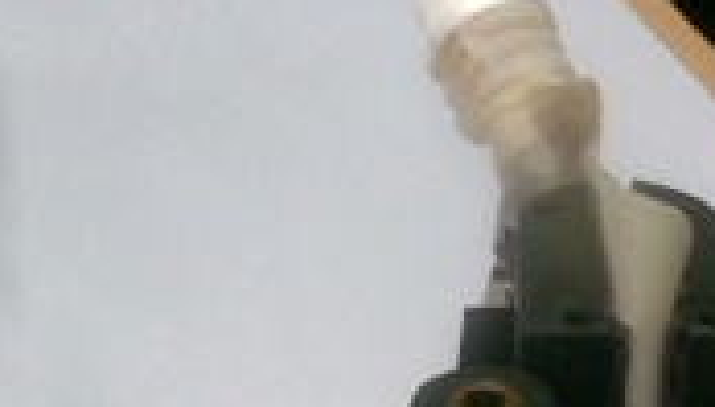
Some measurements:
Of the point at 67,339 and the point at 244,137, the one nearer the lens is the point at 67,339.
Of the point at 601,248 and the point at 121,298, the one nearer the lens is the point at 601,248.
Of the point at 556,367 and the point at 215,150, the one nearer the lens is the point at 556,367.
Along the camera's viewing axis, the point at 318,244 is 39.3 centimetres out.
